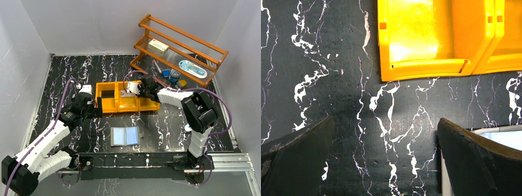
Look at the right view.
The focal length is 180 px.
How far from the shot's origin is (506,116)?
282 millimetres

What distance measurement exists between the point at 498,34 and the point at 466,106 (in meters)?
0.119

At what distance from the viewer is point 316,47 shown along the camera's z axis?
0.244m

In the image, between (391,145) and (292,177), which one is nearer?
(292,177)

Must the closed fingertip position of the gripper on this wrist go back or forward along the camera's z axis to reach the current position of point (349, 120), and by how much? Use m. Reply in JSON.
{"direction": "forward", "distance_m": 0.109}

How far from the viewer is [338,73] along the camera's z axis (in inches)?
9.86

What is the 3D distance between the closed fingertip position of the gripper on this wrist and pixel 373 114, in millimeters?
114

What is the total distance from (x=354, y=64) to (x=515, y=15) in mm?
249

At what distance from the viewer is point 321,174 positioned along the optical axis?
125 millimetres

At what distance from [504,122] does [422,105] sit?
5.38 inches

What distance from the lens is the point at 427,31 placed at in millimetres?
254

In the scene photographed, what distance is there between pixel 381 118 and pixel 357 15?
15.1 cm

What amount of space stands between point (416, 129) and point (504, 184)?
0.204m

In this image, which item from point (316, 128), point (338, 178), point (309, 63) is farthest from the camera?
point (338, 178)

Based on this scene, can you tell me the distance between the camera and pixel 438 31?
0.835 ft

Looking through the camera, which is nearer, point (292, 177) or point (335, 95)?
point (292, 177)

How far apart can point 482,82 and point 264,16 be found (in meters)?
0.326

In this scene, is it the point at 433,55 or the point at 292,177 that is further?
the point at 433,55

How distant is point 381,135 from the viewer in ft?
0.870

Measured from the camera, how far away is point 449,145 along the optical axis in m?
0.121

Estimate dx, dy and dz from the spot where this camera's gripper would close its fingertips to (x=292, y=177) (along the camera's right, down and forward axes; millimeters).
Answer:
(-43, 21, -64)

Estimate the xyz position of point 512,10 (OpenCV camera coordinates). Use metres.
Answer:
(0.179, -0.129, 0.263)

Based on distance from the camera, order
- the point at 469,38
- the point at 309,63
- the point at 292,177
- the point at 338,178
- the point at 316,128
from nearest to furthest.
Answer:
the point at 292,177 → the point at 316,128 → the point at 469,38 → the point at 309,63 → the point at 338,178

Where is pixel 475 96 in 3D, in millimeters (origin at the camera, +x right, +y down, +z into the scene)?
(130, -2, 274)

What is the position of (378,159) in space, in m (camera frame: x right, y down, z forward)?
(-0.021, 0.094, 0.268)

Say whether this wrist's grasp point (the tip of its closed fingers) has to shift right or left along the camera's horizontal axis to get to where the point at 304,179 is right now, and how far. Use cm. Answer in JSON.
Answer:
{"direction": "left", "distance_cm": 4.4}

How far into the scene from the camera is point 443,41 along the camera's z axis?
0.840ft
